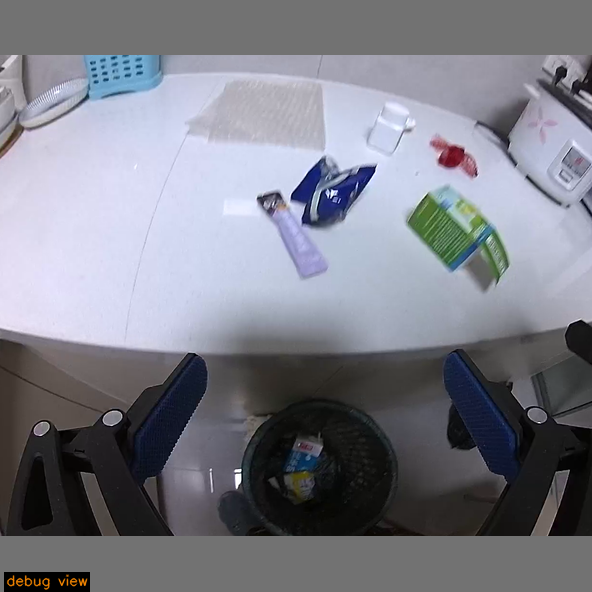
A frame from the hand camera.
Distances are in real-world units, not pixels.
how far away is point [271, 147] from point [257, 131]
The distance is about 4 cm.
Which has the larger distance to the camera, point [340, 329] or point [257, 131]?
My answer is point [257, 131].
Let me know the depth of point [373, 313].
Estimated at 25 cm.
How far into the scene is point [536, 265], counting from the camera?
It's roughly 31 cm from the lens.
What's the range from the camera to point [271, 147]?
Around 34 cm.
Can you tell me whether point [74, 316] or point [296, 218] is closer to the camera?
Pretty sure it's point [74, 316].
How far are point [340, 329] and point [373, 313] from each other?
Approximately 3 cm.
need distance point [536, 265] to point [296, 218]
My estimate is 34 cm.
